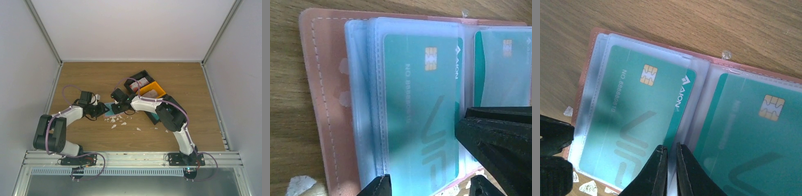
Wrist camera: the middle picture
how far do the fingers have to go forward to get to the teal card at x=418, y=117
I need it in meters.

0.028 meters.

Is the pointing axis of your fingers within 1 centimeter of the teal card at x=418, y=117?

No.

